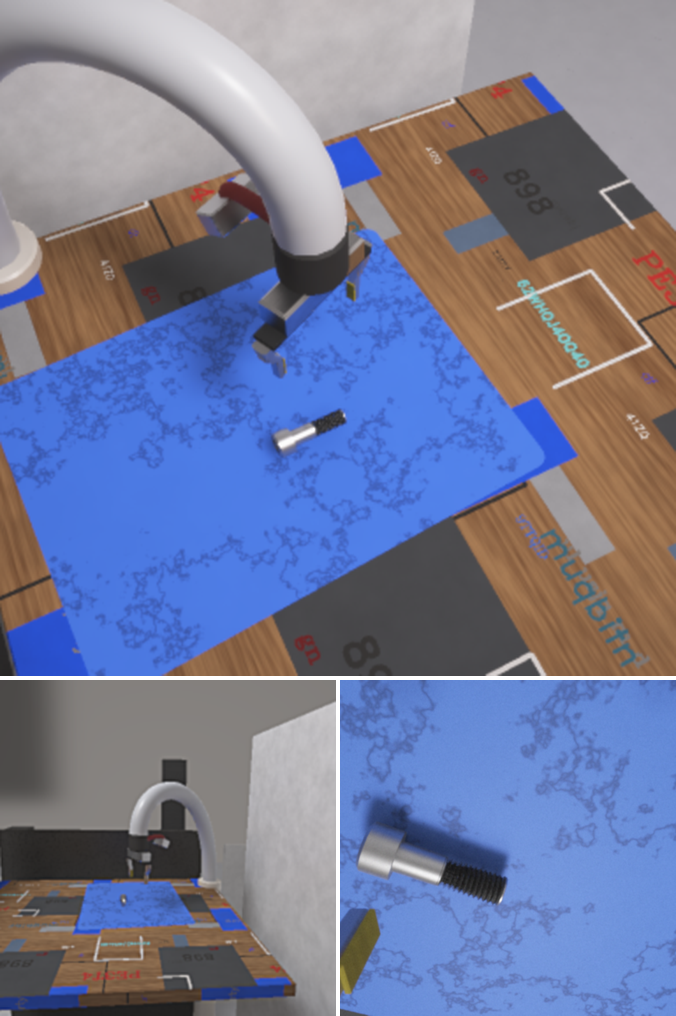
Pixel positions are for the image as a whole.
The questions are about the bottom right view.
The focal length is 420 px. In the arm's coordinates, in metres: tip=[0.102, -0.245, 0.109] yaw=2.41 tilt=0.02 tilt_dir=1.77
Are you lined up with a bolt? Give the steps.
Bolt: pixel (423, 865)
Where the gripper would land: (533, 802)
Offset right in the picture ≈ -0.052 m
Offset up in the picture ≈ -0.021 m
Picture right, in the arm's axes = (cos(yaw), sin(yaw)) = (cos(2.41), sin(2.41)) = (-0.744, 0.668)
Picture up, in the arm's axes = (-sin(yaw), cos(yaw)) = (-0.668, -0.744)
Move = offset right * picture right + offset up * picture up = -0.052 * (-0.744, 0.668) + (-0.021) * (-0.668, -0.744) = (0.053, -0.019) m
Target = tip + move = (0.102, -0.245) + (0.053, -0.019) = (0.155, -0.264) m
Length of the move = sqrt(0.053^2 + (-0.019)^2) = 0.056 m
Lined up (within 0.02 m)? 0.056 >= 0.02, so no
